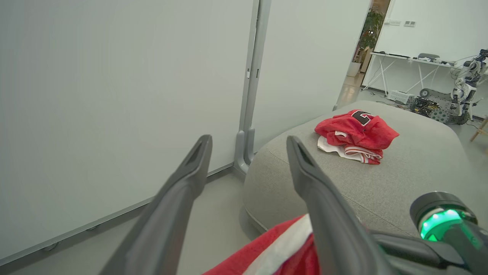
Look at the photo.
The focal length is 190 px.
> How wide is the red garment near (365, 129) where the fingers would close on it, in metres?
~0.088m
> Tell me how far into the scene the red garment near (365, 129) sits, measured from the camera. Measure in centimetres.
~44.5cm
